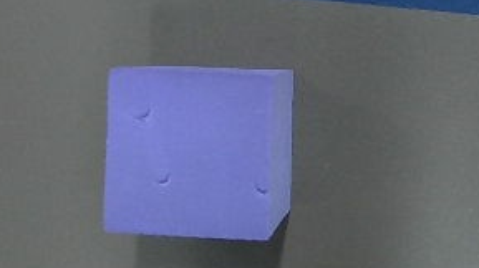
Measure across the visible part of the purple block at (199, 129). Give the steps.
Physical size ≈ 6.1 cm
Edge pixels: (196, 236), (201, 69)
Size in the image = √((201 - 196)² + (236 - 69)²) = 167 px
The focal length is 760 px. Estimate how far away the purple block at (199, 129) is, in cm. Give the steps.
Distance from the camera = focal length · physical size / size in the image = 760 · 6.1 / 167 = 27.8 cm
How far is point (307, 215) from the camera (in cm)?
33.7
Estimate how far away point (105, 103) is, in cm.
34.6
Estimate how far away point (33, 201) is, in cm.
34.8
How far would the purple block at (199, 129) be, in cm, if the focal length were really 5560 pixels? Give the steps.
Distance from the camera = focal length · physical size / size in the image = 5560 · 6.1 / 167 = 203.1 cm
